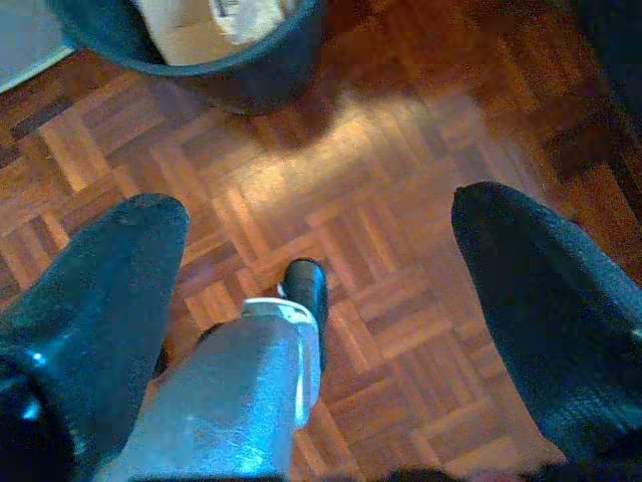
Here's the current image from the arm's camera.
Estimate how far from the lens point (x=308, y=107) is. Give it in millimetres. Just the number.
611
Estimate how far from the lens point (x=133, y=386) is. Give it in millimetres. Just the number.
71
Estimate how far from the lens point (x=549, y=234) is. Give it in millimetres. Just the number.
69
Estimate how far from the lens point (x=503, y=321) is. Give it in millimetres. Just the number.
81
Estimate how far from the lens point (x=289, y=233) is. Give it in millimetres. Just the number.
626
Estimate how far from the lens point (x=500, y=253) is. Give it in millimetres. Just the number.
81
